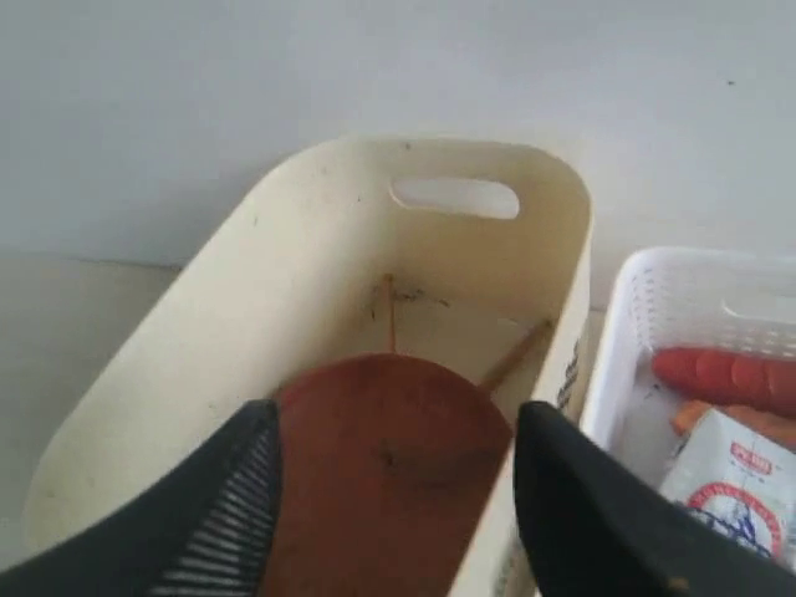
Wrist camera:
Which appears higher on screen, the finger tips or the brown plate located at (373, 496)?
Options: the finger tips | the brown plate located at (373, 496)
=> the finger tips
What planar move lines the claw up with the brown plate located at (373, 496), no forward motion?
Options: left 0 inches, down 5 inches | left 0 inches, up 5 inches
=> left 0 inches, down 5 inches
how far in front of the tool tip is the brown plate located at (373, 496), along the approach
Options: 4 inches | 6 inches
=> 6 inches
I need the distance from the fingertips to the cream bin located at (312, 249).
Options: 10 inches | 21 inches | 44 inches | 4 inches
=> 10 inches
